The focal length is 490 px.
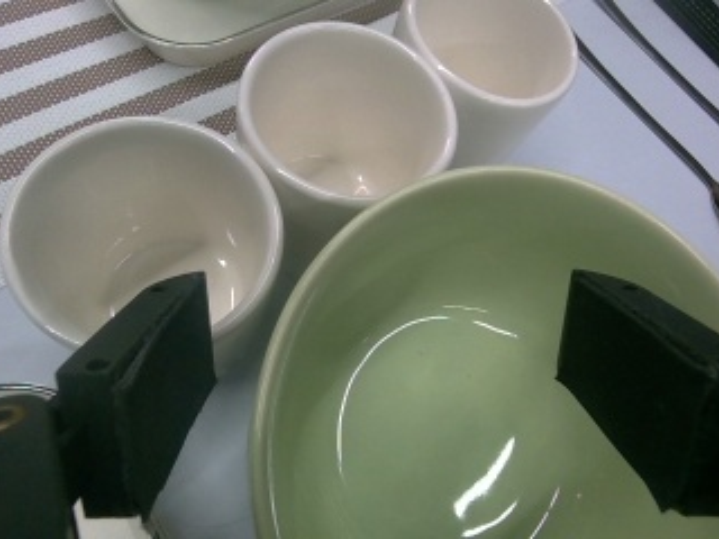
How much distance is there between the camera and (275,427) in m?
0.088

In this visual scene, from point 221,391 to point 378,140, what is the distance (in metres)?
0.106

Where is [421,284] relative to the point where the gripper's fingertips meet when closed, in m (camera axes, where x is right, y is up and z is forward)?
(0.013, 0.003, 0.029)

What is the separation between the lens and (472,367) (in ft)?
0.509

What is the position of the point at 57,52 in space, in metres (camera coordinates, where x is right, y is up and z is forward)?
(-0.126, 0.091, 0.197)

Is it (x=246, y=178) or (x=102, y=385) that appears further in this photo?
(x=246, y=178)

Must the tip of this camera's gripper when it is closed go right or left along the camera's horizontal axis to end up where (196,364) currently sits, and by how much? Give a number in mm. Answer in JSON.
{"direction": "left", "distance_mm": 35}

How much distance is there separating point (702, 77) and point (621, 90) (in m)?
0.065

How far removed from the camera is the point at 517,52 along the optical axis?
0.191 m

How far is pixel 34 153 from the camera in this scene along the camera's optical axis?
17.9cm

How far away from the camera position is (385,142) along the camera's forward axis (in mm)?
178

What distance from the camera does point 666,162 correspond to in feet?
0.852

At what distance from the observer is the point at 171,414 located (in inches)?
3.15

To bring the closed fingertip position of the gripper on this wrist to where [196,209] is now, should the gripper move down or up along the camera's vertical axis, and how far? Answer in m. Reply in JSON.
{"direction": "up", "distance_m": 0.027}

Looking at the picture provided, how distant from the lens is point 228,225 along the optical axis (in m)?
0.154

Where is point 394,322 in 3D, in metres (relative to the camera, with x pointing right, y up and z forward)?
(0.010, -0.016, 0.149)

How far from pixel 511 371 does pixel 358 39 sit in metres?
0.114

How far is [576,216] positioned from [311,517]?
0.101m

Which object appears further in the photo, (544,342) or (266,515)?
(544,342)

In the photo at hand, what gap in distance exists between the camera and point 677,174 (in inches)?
10.19

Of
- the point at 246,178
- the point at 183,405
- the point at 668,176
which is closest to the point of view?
the point at 183,405

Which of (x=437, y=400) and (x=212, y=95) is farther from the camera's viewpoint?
(x=212, y=95)

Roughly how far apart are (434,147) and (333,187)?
61 mm

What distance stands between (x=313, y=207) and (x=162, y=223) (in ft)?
0.206

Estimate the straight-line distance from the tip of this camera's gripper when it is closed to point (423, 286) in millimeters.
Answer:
33

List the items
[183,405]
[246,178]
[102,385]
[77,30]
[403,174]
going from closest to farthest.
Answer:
1. [102,385]
2. [183,405]
3. [246,178]
4. [403,174]
5. [77,30]

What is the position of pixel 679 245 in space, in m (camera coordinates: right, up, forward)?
(0.077, 0.006, 0.119)
